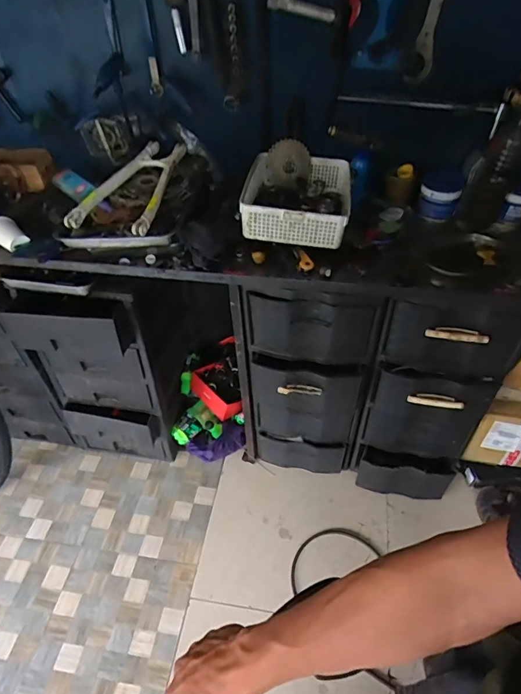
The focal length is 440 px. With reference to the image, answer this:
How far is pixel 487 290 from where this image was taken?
37.78 inches

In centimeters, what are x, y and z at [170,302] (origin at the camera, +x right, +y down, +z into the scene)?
(-33.1, -16.0, 162.6)

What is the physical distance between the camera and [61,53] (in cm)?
113.2

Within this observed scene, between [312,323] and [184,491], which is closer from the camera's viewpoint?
[312,323]

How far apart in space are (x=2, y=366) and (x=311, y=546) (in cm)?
113.9

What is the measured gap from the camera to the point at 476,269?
99.6 cm

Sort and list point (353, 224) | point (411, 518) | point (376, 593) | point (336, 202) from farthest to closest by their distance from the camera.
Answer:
point (411, 518), point (336, 202), point (353, 224), point (376, 593)

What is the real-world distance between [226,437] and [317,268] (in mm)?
716

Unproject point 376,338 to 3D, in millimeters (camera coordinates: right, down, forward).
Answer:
(294, -22, 1103)

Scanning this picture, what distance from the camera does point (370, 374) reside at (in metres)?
1.163

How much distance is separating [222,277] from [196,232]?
124mm

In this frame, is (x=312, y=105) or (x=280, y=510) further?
(x=280, y=510)

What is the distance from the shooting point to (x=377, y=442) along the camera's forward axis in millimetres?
1419

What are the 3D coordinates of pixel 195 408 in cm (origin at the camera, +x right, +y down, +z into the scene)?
(-24.6, 23.4, 166.3)

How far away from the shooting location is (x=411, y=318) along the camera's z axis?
1023 mm

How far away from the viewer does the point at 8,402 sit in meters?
1.564

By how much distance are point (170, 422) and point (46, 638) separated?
2.380 ft

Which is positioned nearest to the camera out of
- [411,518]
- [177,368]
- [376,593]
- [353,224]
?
[376,593]

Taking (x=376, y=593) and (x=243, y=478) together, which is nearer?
(x=376, y=593)

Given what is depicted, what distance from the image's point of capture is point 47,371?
139.9cm

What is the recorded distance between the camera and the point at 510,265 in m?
1.004

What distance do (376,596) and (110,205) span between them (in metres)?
0.984

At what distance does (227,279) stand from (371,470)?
82.6 centimetres
